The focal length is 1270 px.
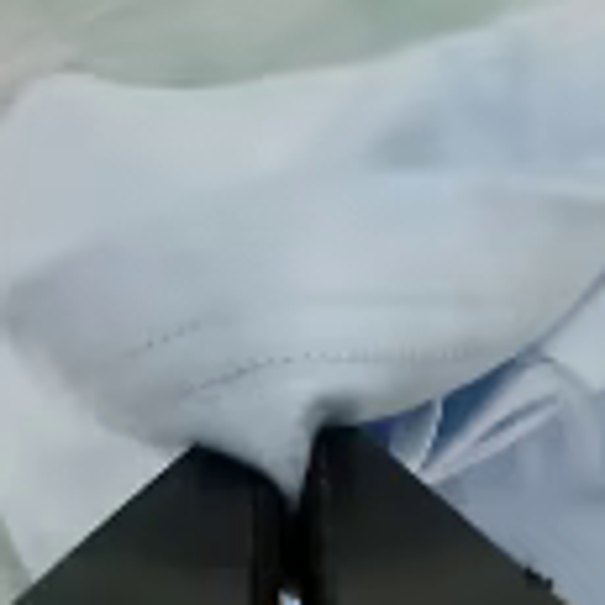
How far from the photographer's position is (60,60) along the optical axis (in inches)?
13.42

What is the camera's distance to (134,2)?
0.344 m

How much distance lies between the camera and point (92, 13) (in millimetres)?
342

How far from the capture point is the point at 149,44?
0.344 meters
